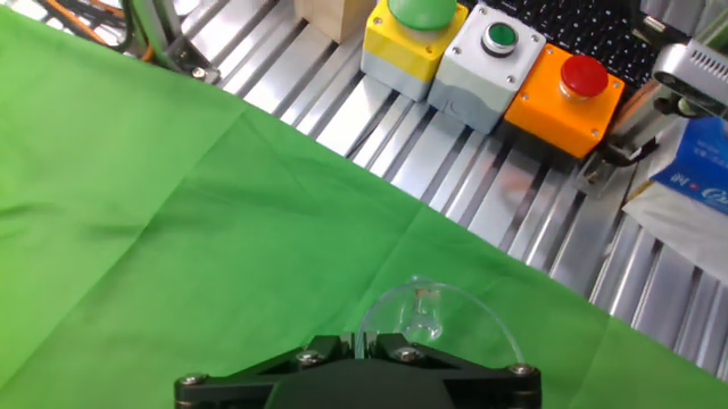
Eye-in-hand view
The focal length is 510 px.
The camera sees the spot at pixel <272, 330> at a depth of 39.8 centimeters.
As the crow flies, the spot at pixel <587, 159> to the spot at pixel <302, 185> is 26.6 centimeters.
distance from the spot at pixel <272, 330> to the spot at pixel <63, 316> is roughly 15.5 centimeters
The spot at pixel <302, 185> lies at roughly 44.5 centimeters from the camera.
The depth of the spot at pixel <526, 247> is 45.0 centimeters.
